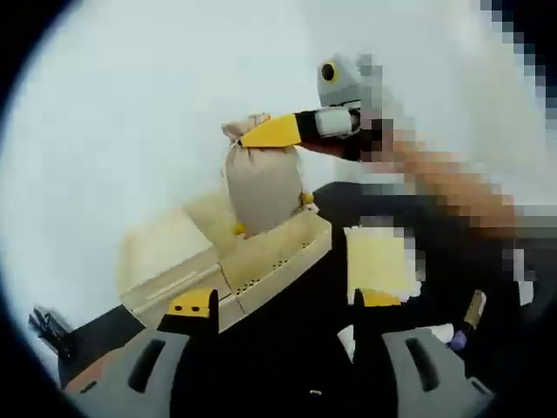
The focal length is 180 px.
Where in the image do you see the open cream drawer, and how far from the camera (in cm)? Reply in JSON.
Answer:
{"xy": [271, 262], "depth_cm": 34.8}

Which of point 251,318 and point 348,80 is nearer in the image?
point 348,80

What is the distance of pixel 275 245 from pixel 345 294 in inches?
6.28

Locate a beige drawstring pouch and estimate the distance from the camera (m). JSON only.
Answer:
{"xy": [262, 183], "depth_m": 0.150}

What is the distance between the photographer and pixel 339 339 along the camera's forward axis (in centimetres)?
18.0

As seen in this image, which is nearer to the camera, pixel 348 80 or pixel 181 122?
pixel 348 80

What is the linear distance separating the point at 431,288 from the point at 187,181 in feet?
1.663

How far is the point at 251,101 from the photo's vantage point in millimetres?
414

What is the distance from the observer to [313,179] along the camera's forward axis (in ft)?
2.138

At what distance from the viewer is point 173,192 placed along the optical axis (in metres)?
0.338

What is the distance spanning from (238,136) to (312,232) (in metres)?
0.270

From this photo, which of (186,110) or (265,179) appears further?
(186,110)

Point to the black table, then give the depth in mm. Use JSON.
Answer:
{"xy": [287, 347], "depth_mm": 194}

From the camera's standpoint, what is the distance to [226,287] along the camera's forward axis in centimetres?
21.5

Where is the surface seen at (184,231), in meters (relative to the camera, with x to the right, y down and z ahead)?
(-0.135, 0.030, 0.230)

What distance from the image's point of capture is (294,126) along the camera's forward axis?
0.139m

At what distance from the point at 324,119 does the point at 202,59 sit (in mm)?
378

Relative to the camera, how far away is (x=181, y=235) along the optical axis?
222mm

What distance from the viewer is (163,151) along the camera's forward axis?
0.992ft

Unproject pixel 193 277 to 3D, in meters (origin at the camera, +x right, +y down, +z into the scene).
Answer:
(-0.099, 0.075, 0.180)
